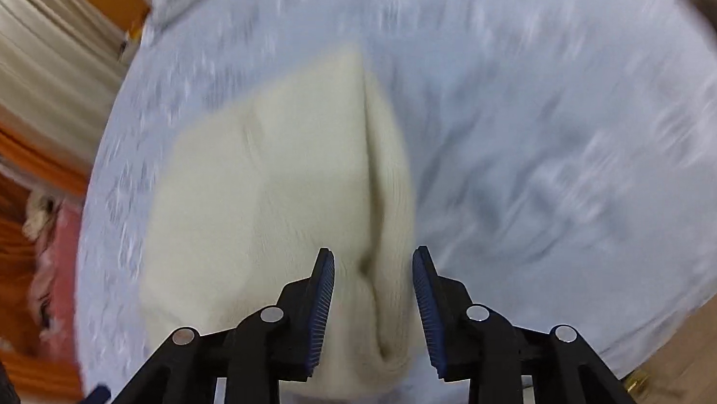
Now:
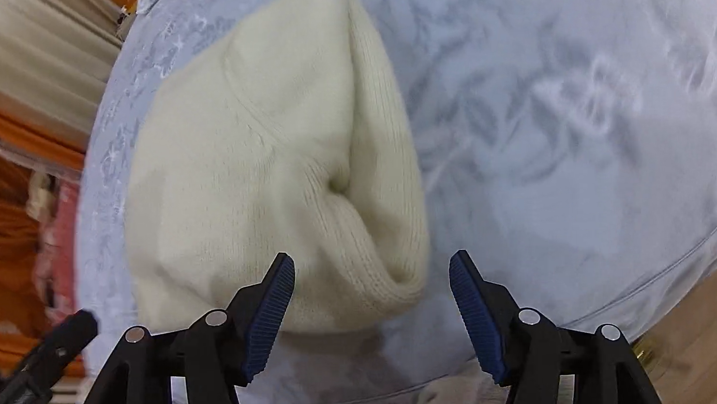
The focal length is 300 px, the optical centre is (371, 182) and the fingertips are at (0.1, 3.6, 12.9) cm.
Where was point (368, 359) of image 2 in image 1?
out of view
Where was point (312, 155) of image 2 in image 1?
[330, 237]
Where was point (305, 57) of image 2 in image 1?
[329, 136]
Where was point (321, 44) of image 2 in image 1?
[345, 124]
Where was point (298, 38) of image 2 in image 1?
[320, 113]
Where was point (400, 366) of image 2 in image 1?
out of view
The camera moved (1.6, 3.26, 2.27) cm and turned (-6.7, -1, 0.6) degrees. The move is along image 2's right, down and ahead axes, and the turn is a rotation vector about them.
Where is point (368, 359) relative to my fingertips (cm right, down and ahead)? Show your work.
Match in image 1: out of view, so can't triangulate
Estimated depth ≈ 17.1 cm
Right of the camera ≈ -0.2 cm
Down from the camera ≈ 11.5 cm
From the fingertips = (right, down, depth) - fingertips = (-0.2, 11.5, 17.1) - (0.1, 3.6, 12.9) = (-0.3, 7.9, 4.2) cm
Between the fingers? no
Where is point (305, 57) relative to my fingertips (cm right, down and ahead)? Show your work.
Match in image 1: (329, 136)
Lens distortion: too large to triangulate
Estimated depth ≈ 17.1 cm
Right of the camera ≈ -4.1 cm
Down from the camera ≈ -7.7 cm
From the fingertips = (right, down, depth) - fingertips = (-4.1, -7.7, 17.1) - (0.1, 3.6, 12.9) = (-4.2, -11.3, 4.2) cm
Between the fingers? no
